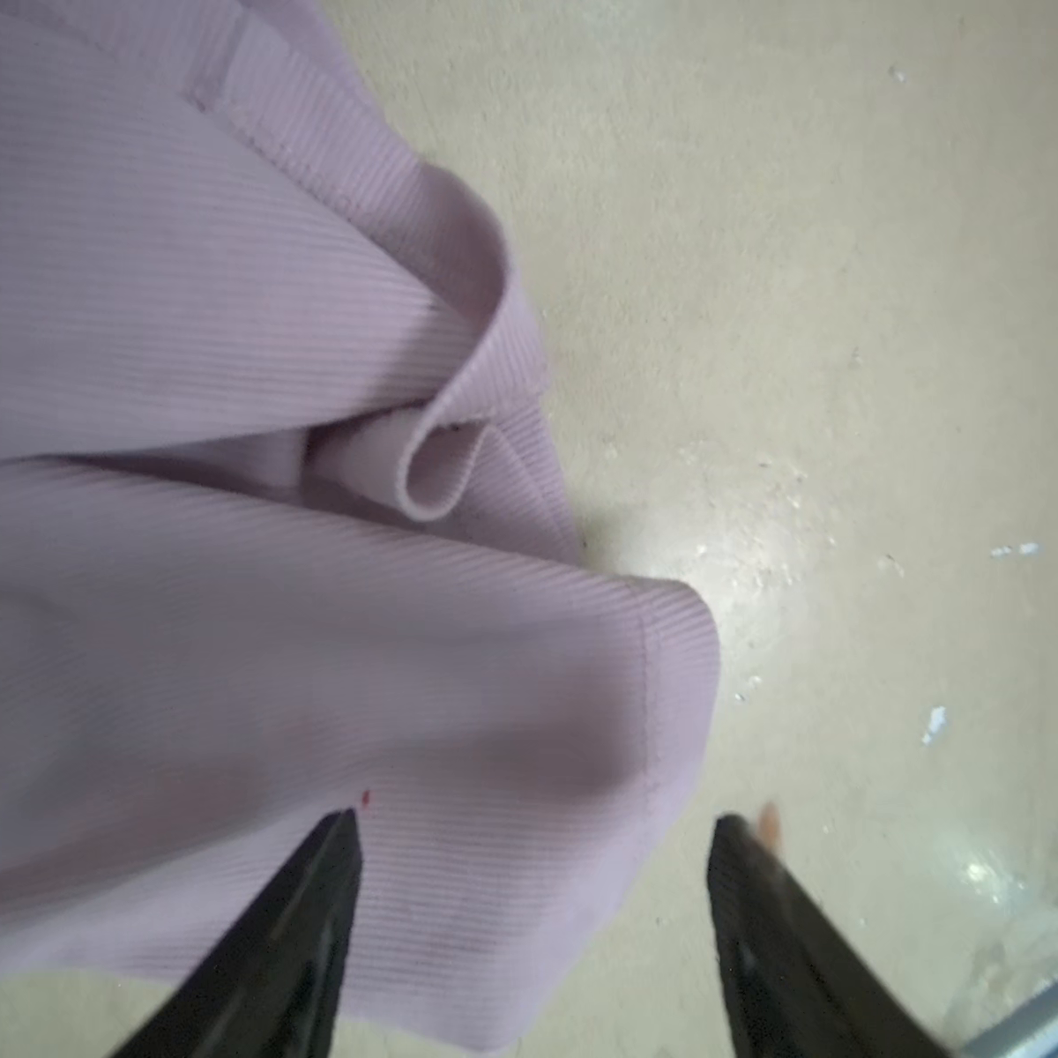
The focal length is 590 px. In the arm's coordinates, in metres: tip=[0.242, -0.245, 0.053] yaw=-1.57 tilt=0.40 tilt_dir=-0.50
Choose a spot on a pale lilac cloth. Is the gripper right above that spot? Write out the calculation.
Pale lilac cloth: at (181, 380)
Spot straight below the gripper: (494, 723)
Gap right in the picture ≈ -0.049 m
Gap up in the picture ≈ 0.069 m
Picture right, in the arm's axes = (cos(yaw), sin(yaw)) = (cos(-1.57), sin(-1.57)) = (0.001, -1.000)
Picture up, in the arm's axes = (-sin(yaw), cos(yaw)) = (1.000, 0.001)
Move = gap right × picture right + gap up × picture up = -0.049 × (0.001, -1.000) + 0.069 × (1.000, 0.001) = (0.069, 0.049) m
Target = tip + move = (0.242, -0.245) + (0.069, 0.049) = (0.311, -0.196) m
Distance to move = √(0.069² + 0.049²) = 0.085 m
Lined up (within 0.02 m)? 0.085 ≥ 0.02, so no
